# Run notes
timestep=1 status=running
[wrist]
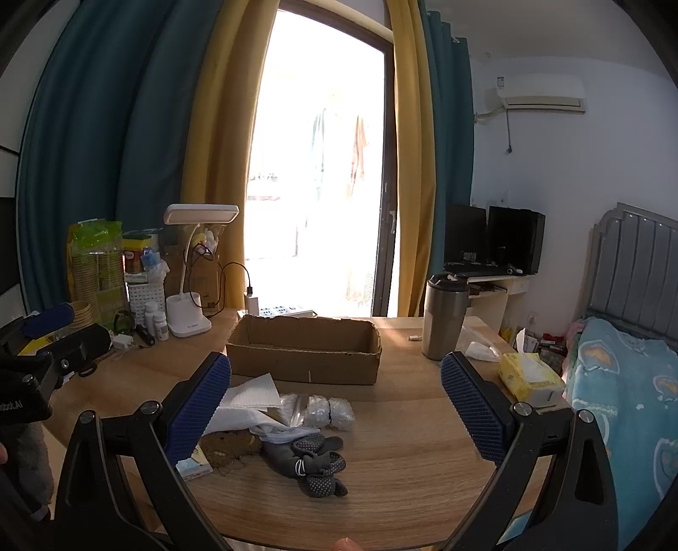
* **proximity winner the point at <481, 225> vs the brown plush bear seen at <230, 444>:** The brown plush bear seen at <230, 444>
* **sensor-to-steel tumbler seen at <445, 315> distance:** 17.9 in
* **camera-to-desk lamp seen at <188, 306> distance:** 21.9 in
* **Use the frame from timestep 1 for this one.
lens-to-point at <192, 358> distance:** 17.6 in
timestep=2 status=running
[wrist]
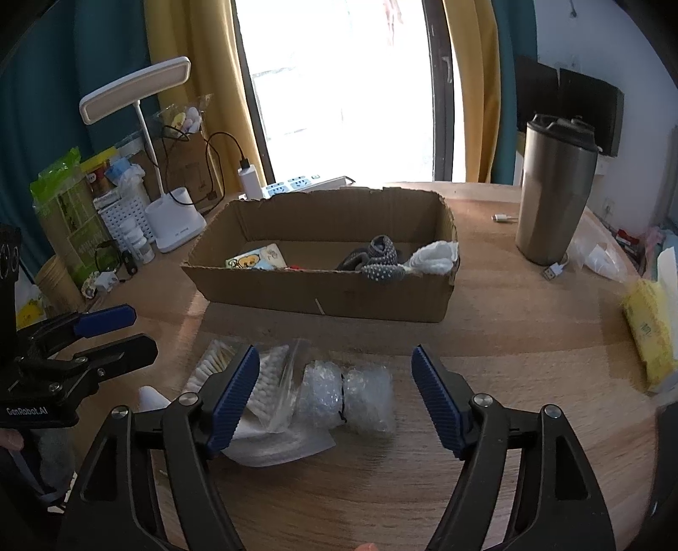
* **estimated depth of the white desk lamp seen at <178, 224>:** 16.3 in
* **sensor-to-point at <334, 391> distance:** 6.1 in
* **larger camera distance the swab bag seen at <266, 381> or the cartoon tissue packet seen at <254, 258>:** The cartoon tissue packet
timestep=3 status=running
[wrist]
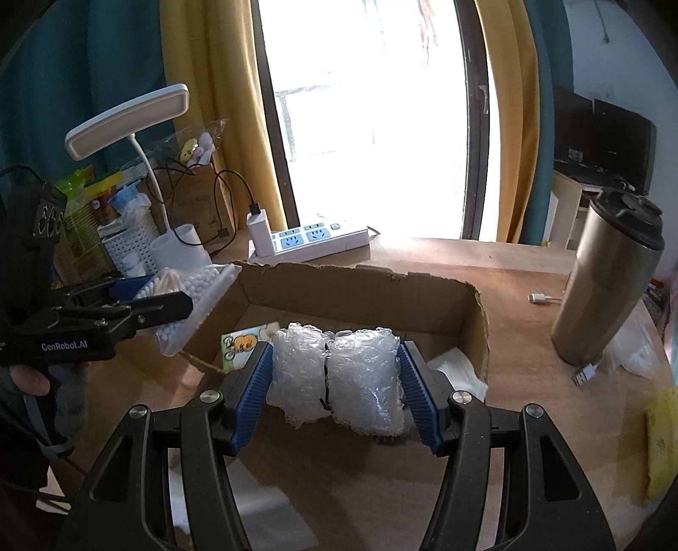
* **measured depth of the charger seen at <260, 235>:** 13.9 in
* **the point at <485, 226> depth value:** 43.7 in
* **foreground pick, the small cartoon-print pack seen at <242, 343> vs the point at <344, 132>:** The small cartoon-print pack seen at <242, 343>
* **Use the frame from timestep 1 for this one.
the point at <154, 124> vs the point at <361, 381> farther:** The point at <154, 124>
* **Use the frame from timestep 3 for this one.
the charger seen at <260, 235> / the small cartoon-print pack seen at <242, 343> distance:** 6.6 in
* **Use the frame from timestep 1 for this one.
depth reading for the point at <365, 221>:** 58.9 in
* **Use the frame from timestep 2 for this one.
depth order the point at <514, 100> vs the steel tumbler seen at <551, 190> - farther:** The point at <514, 100>
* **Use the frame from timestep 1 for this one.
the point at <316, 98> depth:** 54.7 in
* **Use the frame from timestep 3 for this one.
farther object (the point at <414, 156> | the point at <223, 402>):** The point at <414, 156>
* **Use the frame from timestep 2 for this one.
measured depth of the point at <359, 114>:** 41.2 in
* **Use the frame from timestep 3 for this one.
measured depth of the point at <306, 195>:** 49.3 in
